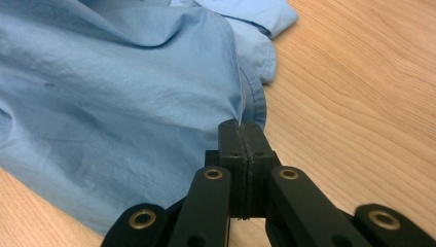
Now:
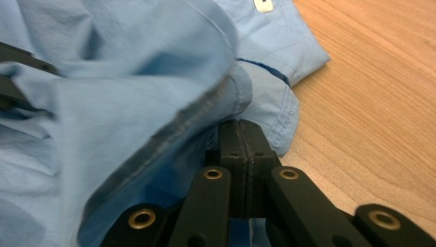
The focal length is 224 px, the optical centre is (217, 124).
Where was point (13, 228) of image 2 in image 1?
[87, 124]
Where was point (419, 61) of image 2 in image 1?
[366, 22]
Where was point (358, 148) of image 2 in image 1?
[325, 75]
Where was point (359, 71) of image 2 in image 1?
[326, 27]
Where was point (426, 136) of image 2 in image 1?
[368, 68]
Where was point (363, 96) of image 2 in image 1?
[329, 43]
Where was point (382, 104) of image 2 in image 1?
[341, 48]
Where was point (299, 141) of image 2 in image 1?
[286, 71]
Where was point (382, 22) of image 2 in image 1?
out of view
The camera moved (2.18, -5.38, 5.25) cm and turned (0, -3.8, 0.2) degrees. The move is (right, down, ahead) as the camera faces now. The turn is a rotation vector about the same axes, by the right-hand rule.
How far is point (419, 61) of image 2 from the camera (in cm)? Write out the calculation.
In image 1: (366, 22)
Lens distortion: small
Without the rotation = (366, 22) rotated by (0, 3.8, -0.2) degrees = (388, 16)
Parallax in y = 16 - 61 = -45 px
Pixels from centre = 16 - 124 = -108 px
Depth = (focal length * move down - pixels from centre * move ahead) / parallax = (224 * (-5.38) - (-108) * 5.25) / (-45) = (-1205.12 - (-567)) / (-45) = -638.12 / (-45) = 14.2 cm
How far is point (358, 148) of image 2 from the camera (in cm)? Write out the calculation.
In image 1: (325, 75)
Lens distortion: small
Without the rotation = (325, 75) rotated by (0, 3.8, -0.2) degrees = (344, 73)
Parallax in y = 73 - 148 = -75 px
Pixels from centre = 73 - 124 = -51 px
Depth = (focal length * move down - pixels from centre * move ahead) / parallax = (224 * (-5.38) - (-51) * 5.25) / (-75) = (-1205.12 - (-267.75)) / (-75) = -937.37 / (-75) = 12.5 cm
